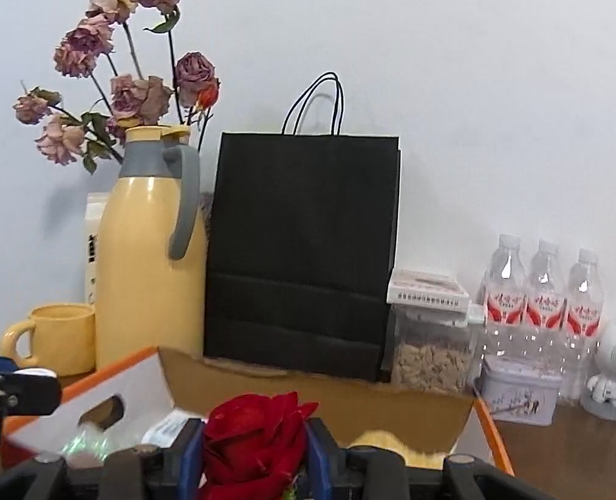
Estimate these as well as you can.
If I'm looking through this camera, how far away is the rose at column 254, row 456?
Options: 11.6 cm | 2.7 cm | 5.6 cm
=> 11.6 cm
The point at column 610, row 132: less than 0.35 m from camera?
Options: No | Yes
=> No
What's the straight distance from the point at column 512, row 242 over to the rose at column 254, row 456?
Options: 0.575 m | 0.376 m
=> 0.575 m
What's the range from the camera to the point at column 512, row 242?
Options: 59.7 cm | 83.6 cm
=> 59.7 cm
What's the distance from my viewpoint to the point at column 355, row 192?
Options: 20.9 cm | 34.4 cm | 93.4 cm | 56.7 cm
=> 56.7 cm
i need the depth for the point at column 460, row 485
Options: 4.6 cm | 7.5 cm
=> 7.5 cm
